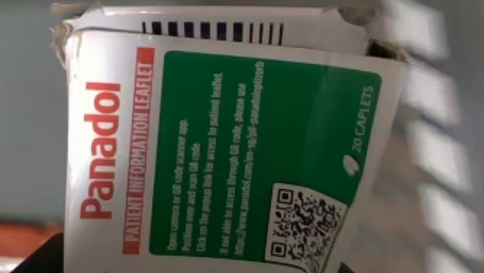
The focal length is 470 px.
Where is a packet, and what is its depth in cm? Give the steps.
Pixel: (228, 128)
Edges: (68, 180), (373, 180)
Apparent span = 373 - 68 = 305 px
Actual span ≈ 4.7 cm
Depth = focal length * actual span / apparent span = 470 * 4.7 / 305 = 7.2 cm
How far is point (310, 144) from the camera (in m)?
0.07
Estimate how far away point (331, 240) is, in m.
0.07
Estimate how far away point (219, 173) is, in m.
0.07
